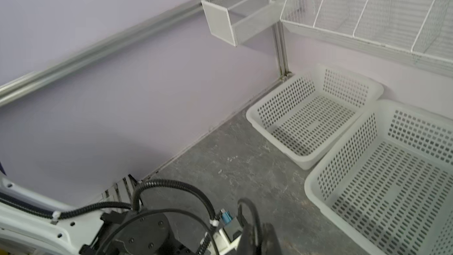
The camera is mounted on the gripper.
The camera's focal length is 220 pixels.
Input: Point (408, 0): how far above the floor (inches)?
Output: 12.6
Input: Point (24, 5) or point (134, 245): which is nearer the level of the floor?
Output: point (134, 245)
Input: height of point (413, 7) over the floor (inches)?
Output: 12.0
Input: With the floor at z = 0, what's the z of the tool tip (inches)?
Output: 17.5
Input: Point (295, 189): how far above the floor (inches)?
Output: 0.0
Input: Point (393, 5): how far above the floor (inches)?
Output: 12.1
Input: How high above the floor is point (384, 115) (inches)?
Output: 2.9
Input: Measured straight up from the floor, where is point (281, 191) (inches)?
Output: 0.0
